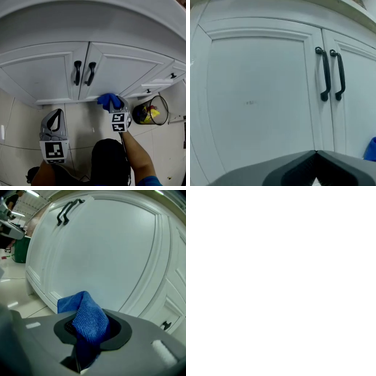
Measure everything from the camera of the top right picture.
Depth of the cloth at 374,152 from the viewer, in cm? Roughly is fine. 15 cm
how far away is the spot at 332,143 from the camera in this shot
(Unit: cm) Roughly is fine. 17 cm
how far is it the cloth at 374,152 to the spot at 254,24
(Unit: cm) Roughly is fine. 45 cm
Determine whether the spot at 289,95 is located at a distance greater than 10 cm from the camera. yes
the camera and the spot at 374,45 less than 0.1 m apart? no
